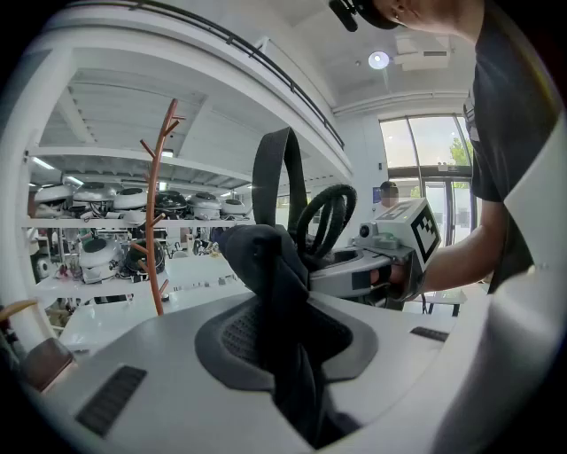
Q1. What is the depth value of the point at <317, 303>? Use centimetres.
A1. ~8.5 centimetres

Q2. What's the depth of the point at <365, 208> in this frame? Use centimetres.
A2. ~364.2 centimetres

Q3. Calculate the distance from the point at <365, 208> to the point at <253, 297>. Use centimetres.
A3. ~432.4 centimetres

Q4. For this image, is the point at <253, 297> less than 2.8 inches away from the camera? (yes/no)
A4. No

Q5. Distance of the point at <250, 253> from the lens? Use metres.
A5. ~0.093 metres

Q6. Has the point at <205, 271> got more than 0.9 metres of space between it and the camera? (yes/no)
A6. Yes

